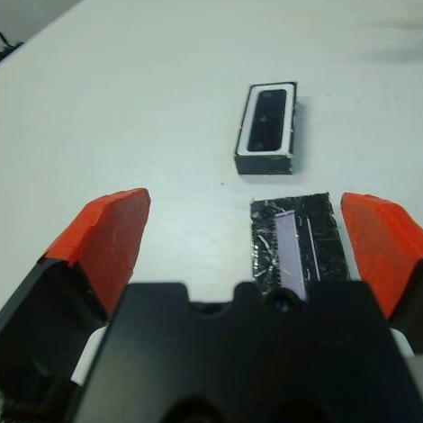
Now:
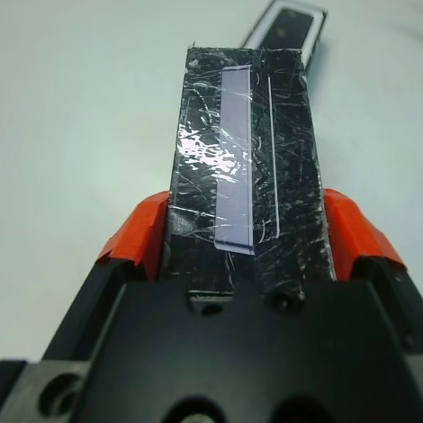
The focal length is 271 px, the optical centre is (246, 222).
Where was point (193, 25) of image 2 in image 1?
[195, 130]
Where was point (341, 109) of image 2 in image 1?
[330, 161]
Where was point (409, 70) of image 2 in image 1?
[385, 98]
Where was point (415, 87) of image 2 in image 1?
[393, 113]
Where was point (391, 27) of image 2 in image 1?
[359, 59]
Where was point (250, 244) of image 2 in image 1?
hidden
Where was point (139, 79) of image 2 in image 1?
[168, 193]
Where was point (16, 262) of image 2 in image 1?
hidden
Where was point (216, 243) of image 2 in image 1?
hidden
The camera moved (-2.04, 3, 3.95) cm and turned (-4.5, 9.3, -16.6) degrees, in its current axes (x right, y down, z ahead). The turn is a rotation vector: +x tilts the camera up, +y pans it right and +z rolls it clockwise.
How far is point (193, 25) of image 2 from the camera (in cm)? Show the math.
Match in image 1: (195, 130)
Lens distortion: small
Without the rotation = (195, 130) rotated by (4.5, -9.3, 16.6) degrees = (180, 84)
Parallax in y = 84 - 25 = 59 px
Pixels from centre = 84 - 222 = -138 px
Depth = (focal length · move down - pixels from centre · move ahead) / parallax = (271 · 3 - (-138) · 3.95) / 59 = (813 - (-545.1)) / 59 = 1358.1 / 59 = 23.0 cm
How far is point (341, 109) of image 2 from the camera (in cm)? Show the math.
Match in image 1: (330, 161)
Lens distortion: small
Without the rotation = (330, 161) rotated by (4.5, -9.3, 16.6) degrees = (302, 161)
Parallax in y = 161 - 109 = 52 px
Pixels from centre = 161 - 222 = -61 px
Depth = (focal length · move down - pixels from centre · move ahead) / parallax = (271 · 3 - (-61) · 3.95) / 52 = (813 - (-240.95)) / 52 = 1053.95 / 52 = 20.3 cm
